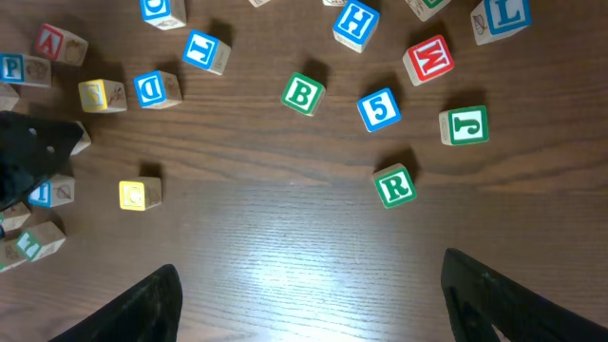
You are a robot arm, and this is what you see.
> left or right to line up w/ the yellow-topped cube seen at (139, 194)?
Left.
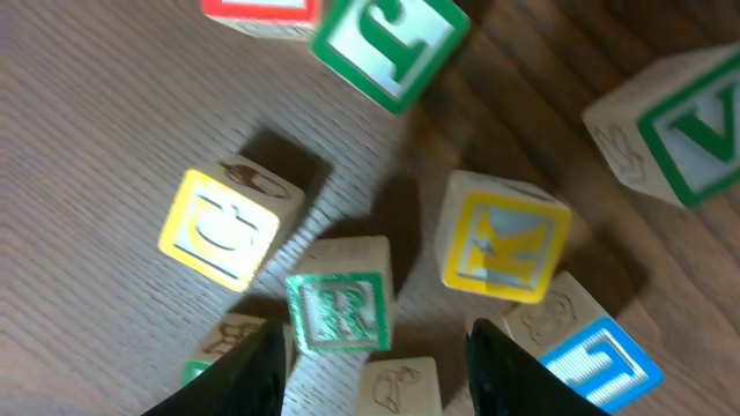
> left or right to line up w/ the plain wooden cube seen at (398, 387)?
Right.
